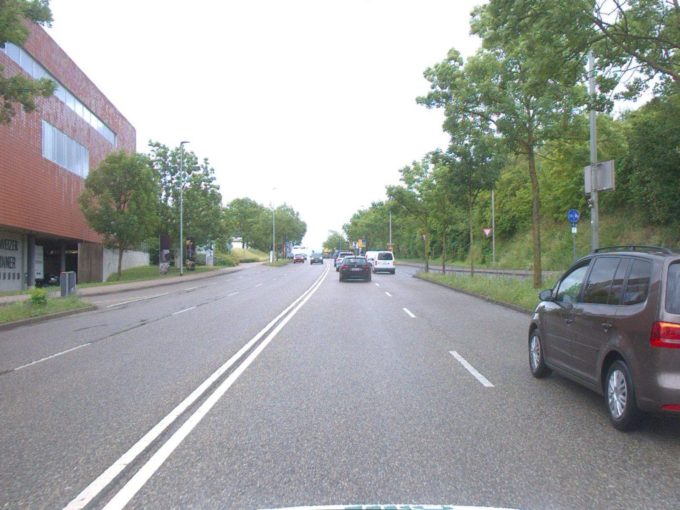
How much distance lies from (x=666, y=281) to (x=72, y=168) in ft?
185

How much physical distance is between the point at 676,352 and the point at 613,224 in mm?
36323

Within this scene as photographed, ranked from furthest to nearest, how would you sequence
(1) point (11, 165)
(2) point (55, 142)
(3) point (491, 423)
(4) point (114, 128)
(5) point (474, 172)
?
(4) point (114, 128) > (2) point (55, 142) > (1) point (11, 165) > (5) point (474, 172) > (3) point (491, 423)

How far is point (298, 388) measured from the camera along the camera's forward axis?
25.6 feet

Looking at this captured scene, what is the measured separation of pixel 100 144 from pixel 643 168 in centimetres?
4946

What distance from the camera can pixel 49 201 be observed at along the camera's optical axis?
4994 cm

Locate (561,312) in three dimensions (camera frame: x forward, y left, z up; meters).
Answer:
(7.89, -2.57, -0.64)

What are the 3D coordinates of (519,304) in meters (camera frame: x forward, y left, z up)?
(19.86, -5.22, -1.39)

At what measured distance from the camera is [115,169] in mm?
47088

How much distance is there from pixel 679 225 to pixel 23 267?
141 feet

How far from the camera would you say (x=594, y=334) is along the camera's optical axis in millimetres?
6895

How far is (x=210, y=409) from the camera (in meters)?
6.81

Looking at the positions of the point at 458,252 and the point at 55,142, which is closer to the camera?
the point at 55,142

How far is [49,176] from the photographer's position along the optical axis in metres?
49.9

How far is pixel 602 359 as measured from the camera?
21.9ft

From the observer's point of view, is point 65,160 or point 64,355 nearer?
point 64,355

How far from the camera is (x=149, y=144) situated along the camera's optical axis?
5973 centimetres

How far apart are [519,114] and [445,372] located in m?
14.4

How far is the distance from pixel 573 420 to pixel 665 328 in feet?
4.69

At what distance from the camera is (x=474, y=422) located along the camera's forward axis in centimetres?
629

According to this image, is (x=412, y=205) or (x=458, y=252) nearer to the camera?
(x=412, y=205)

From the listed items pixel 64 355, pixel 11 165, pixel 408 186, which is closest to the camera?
pixel 64 355

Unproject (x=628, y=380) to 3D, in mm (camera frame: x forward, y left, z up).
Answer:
(6128, -2609, -1078)
